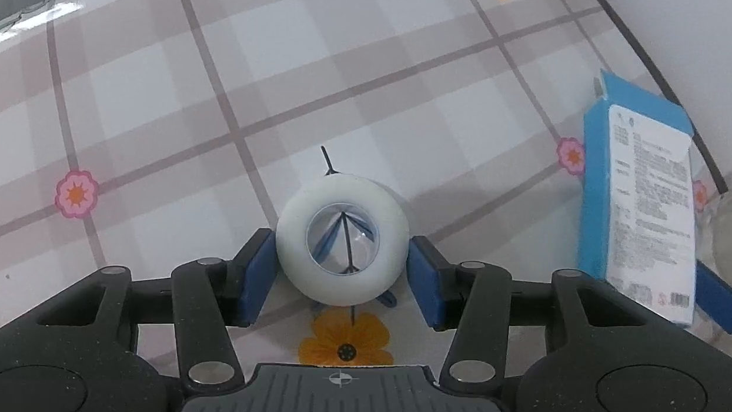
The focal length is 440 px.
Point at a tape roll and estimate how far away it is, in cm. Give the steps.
Position in the image: (375, 230)
Endpoints: (296, 194), (389, 287)
Apparent size = √((389 − 296)² + (287 − 194)²) = 132 px
Actual size ≈ 4.6 cm
Distance from the camera = focal length × actual size / apparent size = 440 × 4.6 / 132 = 15.3 cm
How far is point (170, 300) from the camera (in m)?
0.09
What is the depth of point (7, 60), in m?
0.17
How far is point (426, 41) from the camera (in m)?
0.21
